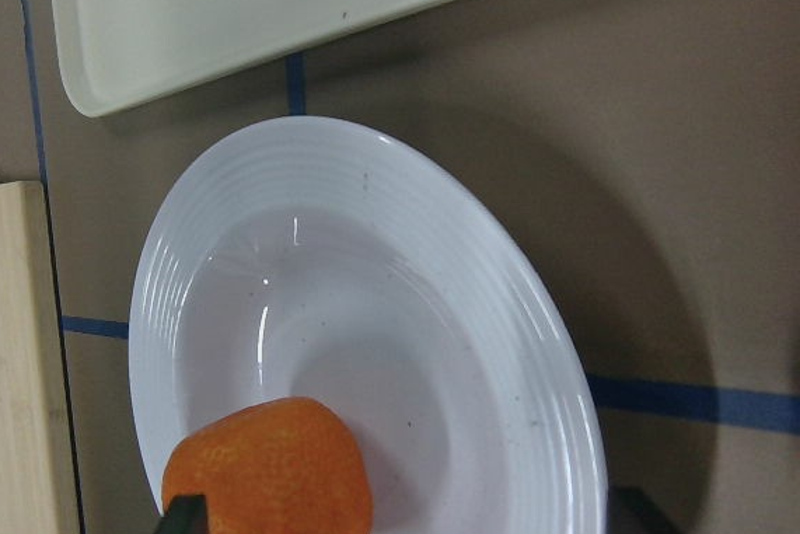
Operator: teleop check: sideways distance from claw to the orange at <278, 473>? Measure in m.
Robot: left by 0.04
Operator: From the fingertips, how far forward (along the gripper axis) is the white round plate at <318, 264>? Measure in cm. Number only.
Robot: 9
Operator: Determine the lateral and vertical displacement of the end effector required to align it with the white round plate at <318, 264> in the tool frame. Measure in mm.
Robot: left by 26 and up by 50
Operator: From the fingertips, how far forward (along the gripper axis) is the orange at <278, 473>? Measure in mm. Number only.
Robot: 51
